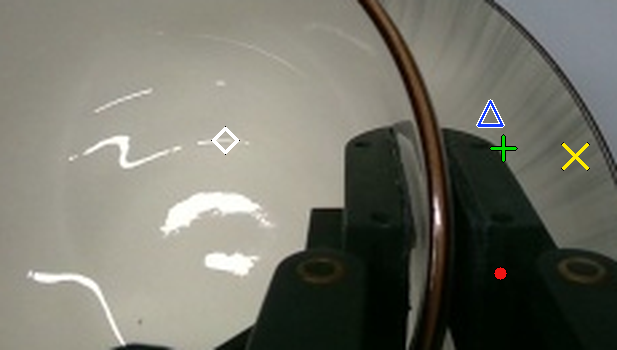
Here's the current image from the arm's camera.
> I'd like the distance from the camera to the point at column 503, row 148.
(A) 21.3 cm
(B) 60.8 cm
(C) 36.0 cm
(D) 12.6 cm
D
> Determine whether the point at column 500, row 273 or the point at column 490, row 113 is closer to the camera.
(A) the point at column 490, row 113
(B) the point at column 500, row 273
B
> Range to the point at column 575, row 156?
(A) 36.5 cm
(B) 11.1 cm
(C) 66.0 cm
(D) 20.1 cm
B
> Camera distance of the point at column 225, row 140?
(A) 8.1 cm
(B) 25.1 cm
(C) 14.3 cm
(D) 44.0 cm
C
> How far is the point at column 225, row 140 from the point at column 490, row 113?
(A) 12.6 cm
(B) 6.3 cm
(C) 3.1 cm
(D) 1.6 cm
B
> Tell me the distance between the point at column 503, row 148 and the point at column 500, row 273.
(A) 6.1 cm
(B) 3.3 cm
A
